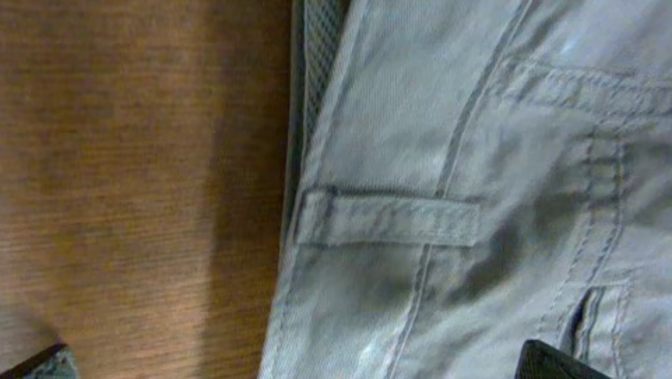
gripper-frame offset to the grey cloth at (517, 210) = 0.065 m to the right, 0.012 m up and 0.049 m forward
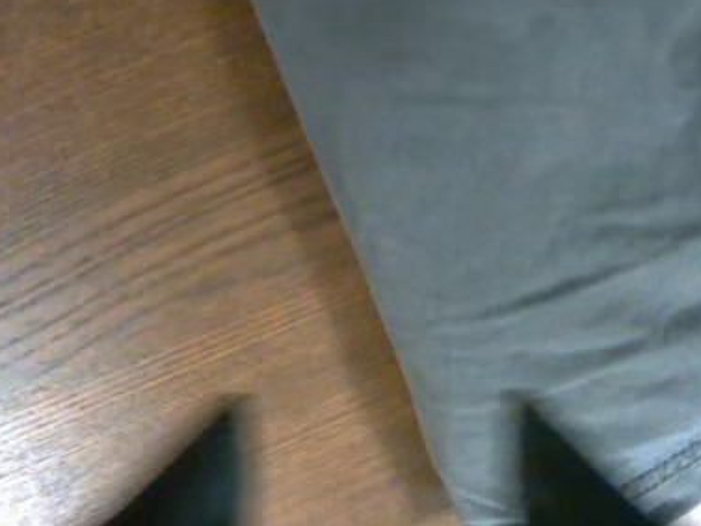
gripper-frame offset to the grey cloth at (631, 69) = 0.077 m to the right, 0.029 m up and 0.116 m forward
